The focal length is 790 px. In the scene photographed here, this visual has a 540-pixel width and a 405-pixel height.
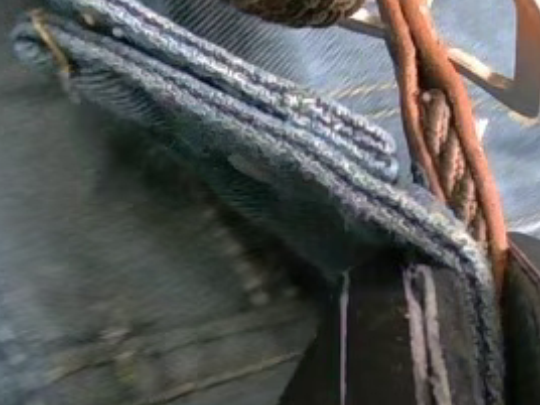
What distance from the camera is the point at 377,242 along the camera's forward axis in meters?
0.082

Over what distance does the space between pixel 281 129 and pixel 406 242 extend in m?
0.018

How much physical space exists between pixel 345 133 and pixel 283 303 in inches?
2.20

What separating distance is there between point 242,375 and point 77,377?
0.082 feet

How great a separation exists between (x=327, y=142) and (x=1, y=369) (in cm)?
6.0

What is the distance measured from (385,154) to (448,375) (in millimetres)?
26

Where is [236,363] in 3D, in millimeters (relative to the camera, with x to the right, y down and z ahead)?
(-5, 26, 127)

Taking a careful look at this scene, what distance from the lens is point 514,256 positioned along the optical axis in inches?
3.01

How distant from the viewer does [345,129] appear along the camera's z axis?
0.084 m

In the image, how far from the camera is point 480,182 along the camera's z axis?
0.083 metres

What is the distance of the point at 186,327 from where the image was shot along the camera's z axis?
0.416 feet

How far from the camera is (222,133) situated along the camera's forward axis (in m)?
0.093

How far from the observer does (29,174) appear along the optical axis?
130 mm

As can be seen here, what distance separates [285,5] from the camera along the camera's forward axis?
4.44 inches

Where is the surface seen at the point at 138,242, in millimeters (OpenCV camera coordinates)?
(-21, 7, 131)

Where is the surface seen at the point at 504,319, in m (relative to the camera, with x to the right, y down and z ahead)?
(0.023, 0.011, 0.075)

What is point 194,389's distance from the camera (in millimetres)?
122
